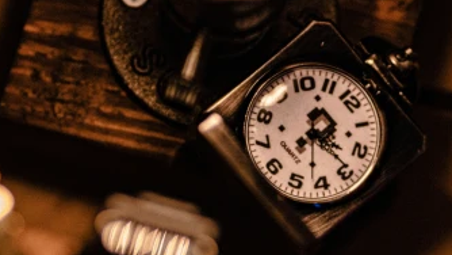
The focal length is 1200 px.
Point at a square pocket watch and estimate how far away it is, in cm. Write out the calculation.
Location: (317, 128)
Edges: (246, 187), (412, 52)
Size in the image = sqrt((412 - 246)^2 + (187 - 52)^2) = 214 px
True size: about 4.8 cm
Distance = focal length * true size / size in the image = 1200 * 4.8 / 214 = 26.9 cm
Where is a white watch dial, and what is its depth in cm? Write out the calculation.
Location: (314, 133)
Edges: (261, 86), (367, 178)
Size in the image = sqrt((367 - 261)^2 + (178 - 86)^2) = 140 px
True size: about 3.2 cm
Distance = focal length * true size / size in the image = 1200 * 3.2 / 140 = 27.4 cm
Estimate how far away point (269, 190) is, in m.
0.268
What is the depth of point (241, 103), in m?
0.271
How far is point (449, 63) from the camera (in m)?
0.315
